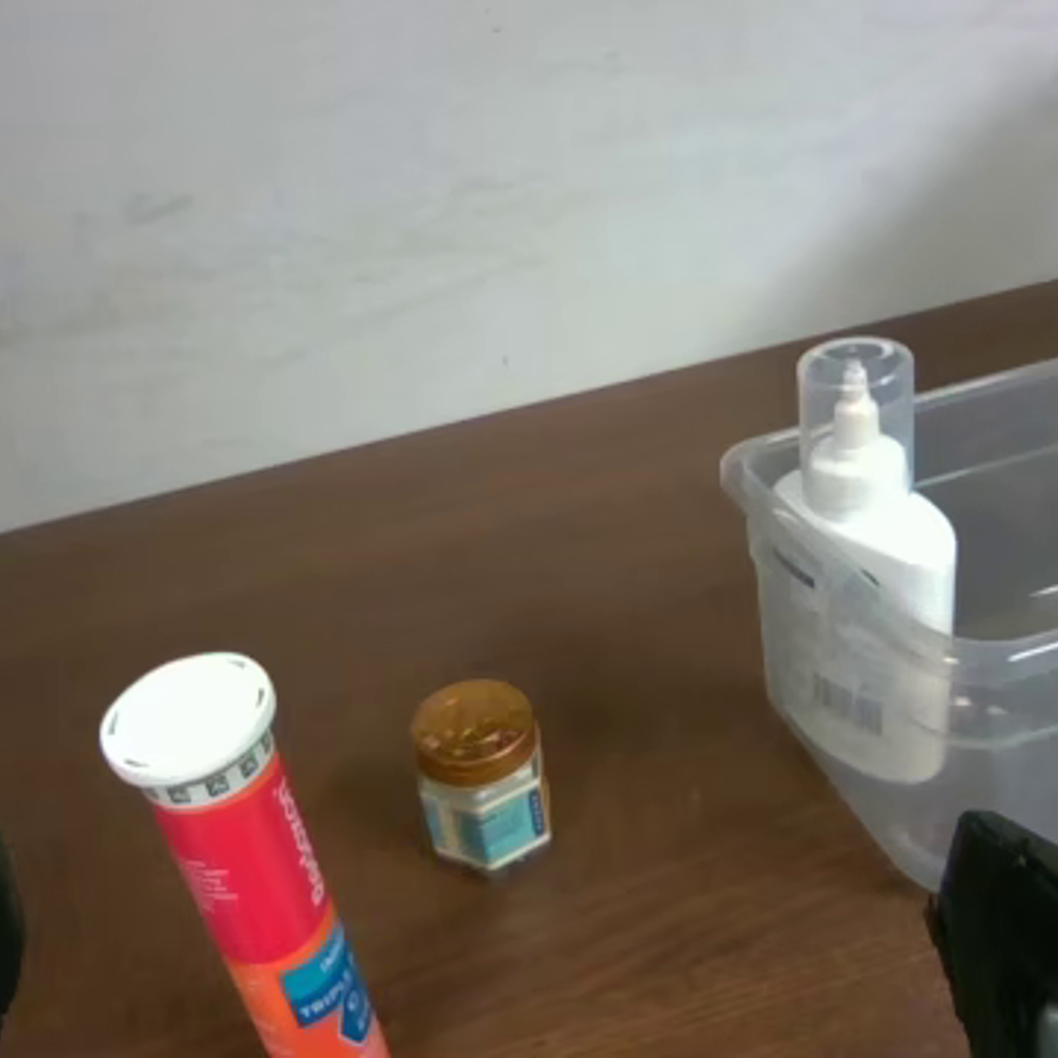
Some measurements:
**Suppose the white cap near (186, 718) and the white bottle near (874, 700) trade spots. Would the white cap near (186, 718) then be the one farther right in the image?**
yes

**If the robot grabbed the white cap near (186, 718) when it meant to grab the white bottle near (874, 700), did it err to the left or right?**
left

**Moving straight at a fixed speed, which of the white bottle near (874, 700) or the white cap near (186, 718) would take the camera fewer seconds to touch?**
the white cap

